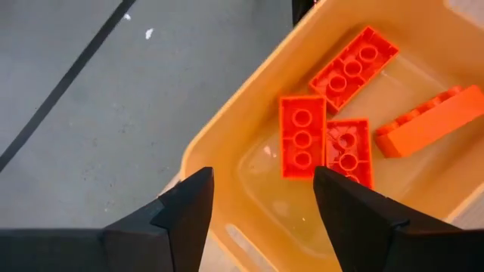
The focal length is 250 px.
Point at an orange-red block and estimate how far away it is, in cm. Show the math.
Pixel: (454, 108)
Opposite edges: (421, 104), (440, 137)
Apparent size = √((440 - 421)² + (137 - 104)²) = 38 px
Actual size ≈ 2.5 cm
Distance from the camera = focal length × actual size / apparent size = 250 × 2.5 / 38 = 16.4 cm
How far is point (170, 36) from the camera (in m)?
1.162
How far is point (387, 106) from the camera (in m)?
0.188
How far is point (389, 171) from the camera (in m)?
0.184
